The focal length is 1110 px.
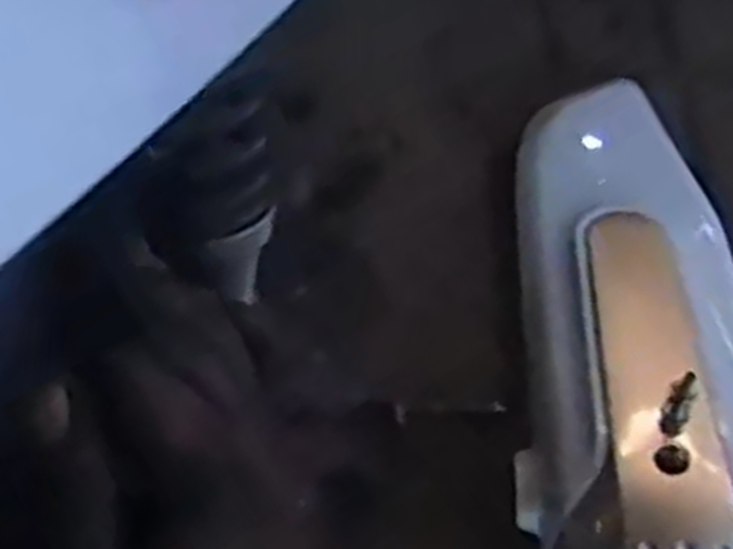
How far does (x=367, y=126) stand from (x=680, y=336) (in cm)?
31.0

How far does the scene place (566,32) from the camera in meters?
1.04

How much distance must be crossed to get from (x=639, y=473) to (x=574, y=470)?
0.04 meters

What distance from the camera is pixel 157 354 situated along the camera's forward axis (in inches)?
11.33

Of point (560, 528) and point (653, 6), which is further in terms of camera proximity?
point (653, 6)

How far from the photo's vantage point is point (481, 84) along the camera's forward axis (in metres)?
1.09

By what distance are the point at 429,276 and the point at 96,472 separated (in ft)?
2.01

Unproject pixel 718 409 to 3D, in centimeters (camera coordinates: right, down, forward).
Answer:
(22.6, 8.7, 71.3)

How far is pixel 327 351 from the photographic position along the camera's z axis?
0.84 metres

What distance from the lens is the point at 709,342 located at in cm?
75.3

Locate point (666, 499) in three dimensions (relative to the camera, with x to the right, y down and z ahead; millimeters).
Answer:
(180, 135, 667)

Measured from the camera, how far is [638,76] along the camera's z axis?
1.00m

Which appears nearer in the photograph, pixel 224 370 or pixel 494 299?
pixel 224 370

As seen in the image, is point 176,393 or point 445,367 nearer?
point 176,393

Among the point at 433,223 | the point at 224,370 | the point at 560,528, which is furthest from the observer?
the point at 433,223

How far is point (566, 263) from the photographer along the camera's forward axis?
79.1 centimetres

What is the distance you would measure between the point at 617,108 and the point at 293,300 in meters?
0.33

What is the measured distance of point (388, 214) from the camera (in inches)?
34.95

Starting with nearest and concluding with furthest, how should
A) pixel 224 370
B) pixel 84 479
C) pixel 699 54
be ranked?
pixel 84 479, pixel 224 370, pixel 699 54

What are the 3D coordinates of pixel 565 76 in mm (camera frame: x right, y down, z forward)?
(185, -184, 1046)

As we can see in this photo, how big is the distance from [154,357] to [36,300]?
3.6cm

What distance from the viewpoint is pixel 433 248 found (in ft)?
2.89

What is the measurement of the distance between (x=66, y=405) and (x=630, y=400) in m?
0.51
